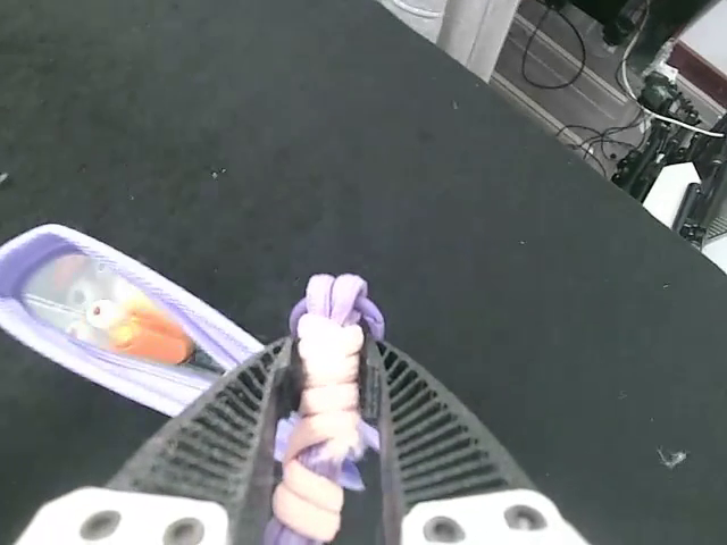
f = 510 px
[request] How far away from the viewer does the spot at (300, 169) sit (meters)? Tell me briefly.
[reply] I'd say 0.386 metres.
[request] How far into the scene is the spot at (465, 159), counting from the camera (meters)? Tell me briefly.
[reply] Somewhere near 0.418 metres.
[request] Need to know the nearer one: the spot at (148, 453) or the spot at (372, 502). Tell me briefly.
[reply] The spot at (148, 453) is closest.
[request] How far does the camera sit from the spot at (369, 235) (meters)? Tell me briefly.
[reply] It's roughly 0.383 metres from the lens.
[request] How far do you reckon the spot at (369, 235) is from the spot at (320, 212) (meters)? Tell me briefly.
[reply] The distance is about 0.040 metres.
